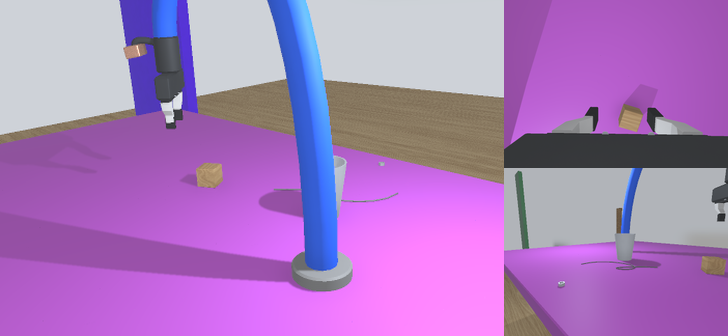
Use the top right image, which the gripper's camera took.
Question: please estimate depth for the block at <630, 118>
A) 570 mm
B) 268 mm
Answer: B

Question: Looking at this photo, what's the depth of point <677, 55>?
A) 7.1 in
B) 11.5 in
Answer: B

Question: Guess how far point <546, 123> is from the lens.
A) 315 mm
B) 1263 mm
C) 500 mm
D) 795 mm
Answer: A

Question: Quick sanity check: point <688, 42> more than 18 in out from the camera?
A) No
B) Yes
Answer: A

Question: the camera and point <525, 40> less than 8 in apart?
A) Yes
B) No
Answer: B

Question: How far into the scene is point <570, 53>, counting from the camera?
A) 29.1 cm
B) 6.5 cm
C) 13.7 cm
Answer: A

